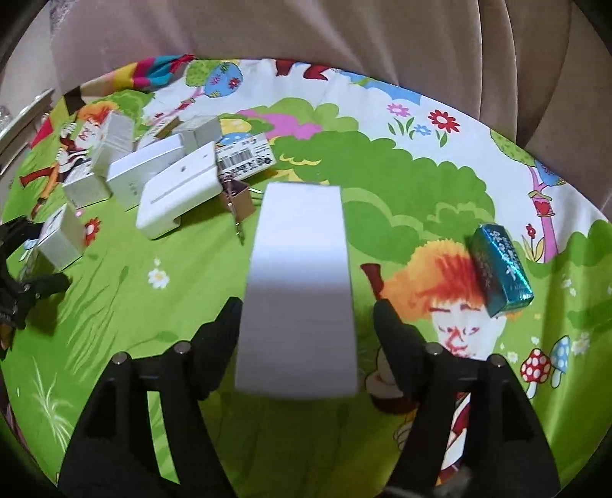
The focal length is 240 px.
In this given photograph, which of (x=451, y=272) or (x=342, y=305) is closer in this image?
(x=342, y=305)

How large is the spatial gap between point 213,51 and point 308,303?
1.709 feet

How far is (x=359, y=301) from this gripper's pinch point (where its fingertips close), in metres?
0.031

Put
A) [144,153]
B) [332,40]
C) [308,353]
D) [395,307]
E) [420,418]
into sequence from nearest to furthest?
[420,418]
[308,353]
[395,307]
[144,153]
[332,40]

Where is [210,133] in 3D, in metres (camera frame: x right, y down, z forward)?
(-0.114, -0.121, 0.233)

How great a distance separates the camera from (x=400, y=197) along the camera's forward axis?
0.197 meters

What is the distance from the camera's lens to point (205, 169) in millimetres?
149

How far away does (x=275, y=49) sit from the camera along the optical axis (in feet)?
0.968

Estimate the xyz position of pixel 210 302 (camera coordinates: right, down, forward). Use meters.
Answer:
(-0.061, 0.039, 0.133)

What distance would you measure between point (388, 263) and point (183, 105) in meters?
0.457

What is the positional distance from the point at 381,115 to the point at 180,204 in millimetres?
251

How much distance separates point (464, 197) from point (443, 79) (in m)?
0.170

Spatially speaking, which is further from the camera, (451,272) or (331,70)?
(331,70)

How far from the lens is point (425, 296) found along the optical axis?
0.458ft

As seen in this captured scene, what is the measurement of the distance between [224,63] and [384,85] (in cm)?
31.1

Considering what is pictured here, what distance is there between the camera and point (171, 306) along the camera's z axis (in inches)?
5.07

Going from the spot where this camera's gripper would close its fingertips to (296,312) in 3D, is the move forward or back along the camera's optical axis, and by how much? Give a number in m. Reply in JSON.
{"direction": "back", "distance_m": 0.041}

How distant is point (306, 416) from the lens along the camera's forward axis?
9.5 centimetres

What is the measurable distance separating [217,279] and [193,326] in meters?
0.036

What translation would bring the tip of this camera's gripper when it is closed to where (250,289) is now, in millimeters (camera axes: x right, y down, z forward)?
(-25, -16, -36)

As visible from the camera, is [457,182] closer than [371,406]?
No

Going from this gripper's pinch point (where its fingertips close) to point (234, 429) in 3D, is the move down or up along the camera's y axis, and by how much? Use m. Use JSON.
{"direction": "down", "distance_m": 0.062}

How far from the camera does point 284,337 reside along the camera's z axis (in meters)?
0.082

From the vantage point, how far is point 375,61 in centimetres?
25.0

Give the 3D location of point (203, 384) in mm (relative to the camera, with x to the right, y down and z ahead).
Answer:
(-36, 49, 62)

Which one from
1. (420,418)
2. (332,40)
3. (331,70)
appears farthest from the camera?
(331,70)

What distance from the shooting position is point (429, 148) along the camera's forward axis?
23.2cm
